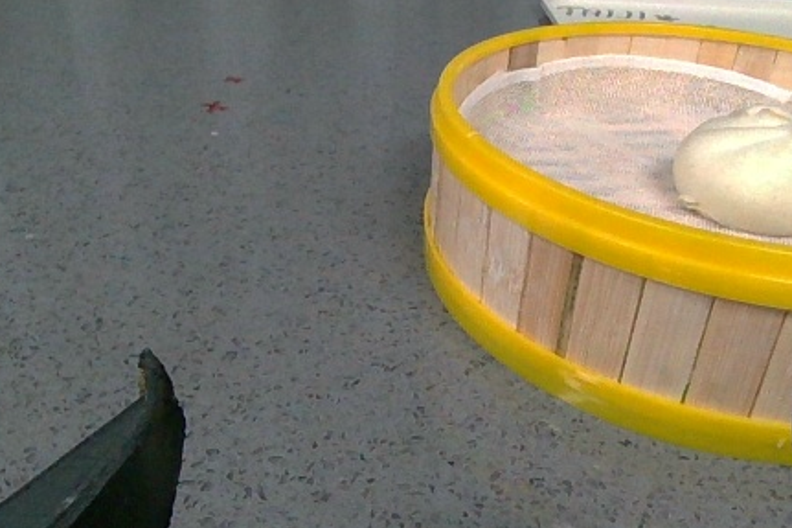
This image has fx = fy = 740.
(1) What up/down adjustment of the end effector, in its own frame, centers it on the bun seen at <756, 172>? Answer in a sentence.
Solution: Go 3.0cm down.
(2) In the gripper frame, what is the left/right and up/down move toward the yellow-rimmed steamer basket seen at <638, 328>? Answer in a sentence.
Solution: Shift 5.2cm to the right and 4.7cm down.
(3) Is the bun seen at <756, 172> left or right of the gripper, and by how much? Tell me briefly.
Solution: Around 10.8cm to the right.
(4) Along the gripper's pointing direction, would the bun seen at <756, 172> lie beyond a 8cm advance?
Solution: yep
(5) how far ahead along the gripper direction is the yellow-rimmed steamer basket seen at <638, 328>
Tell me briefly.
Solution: Roughly 8.5cm ahead of the tips.
